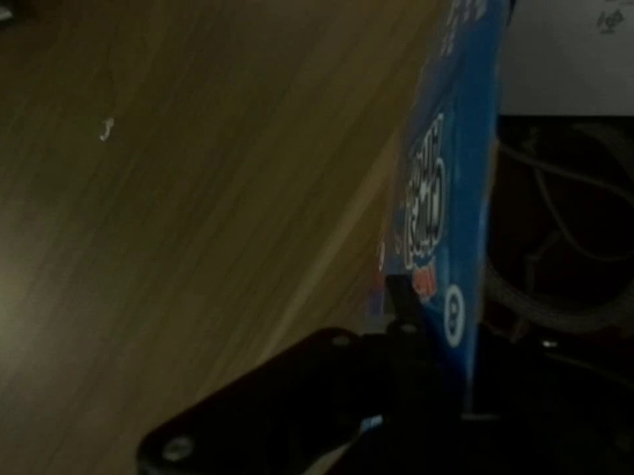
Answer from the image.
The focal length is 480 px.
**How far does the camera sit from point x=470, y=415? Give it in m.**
0.101 metres

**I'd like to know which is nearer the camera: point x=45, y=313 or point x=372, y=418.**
Point x=372, y=418

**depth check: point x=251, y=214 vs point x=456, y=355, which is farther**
Point x=251, y=214

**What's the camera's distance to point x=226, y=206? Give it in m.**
0.331 metres

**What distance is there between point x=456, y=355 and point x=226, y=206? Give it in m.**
0.243 metres

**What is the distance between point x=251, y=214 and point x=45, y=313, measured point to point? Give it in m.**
0.159 metres

